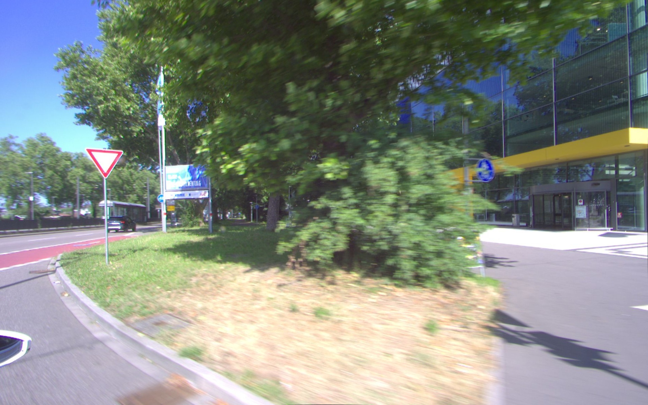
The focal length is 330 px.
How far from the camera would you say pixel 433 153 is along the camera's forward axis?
5820 millimetres

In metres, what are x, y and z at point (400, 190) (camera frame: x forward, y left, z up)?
(5.47, -1.25, 0.28)

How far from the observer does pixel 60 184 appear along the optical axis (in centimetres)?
7002

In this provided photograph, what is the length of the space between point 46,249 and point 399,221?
16256 millimetres

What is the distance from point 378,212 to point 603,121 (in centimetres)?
4185

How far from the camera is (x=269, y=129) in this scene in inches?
249

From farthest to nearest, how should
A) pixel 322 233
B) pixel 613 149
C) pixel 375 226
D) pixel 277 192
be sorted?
pixel 613 149 → pixel 277 192 → pixel 322 233 → pixel 375 226

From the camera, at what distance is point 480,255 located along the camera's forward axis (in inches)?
242

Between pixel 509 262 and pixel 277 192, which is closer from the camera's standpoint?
pixel 277 192

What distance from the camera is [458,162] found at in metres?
6.47

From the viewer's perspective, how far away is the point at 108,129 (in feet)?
94.0

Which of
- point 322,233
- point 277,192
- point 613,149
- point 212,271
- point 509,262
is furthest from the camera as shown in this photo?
point 613,149

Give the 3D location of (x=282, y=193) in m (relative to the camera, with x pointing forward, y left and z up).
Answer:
(7.18, 0.90, 0.31)

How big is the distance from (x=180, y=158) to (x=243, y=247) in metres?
28.9

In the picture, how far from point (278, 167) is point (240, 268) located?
2364 millimetres

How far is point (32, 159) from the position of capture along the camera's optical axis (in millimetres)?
63593

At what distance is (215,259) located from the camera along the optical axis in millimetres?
8749

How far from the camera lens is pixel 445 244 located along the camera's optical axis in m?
5.66

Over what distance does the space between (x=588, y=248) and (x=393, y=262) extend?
12.9 m

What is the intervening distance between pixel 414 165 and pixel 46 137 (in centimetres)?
8956

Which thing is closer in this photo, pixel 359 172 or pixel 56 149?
pixel 359 172

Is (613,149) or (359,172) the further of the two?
(613,149)

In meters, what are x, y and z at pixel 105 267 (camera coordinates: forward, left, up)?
(8.23, 5.44, -1.40)
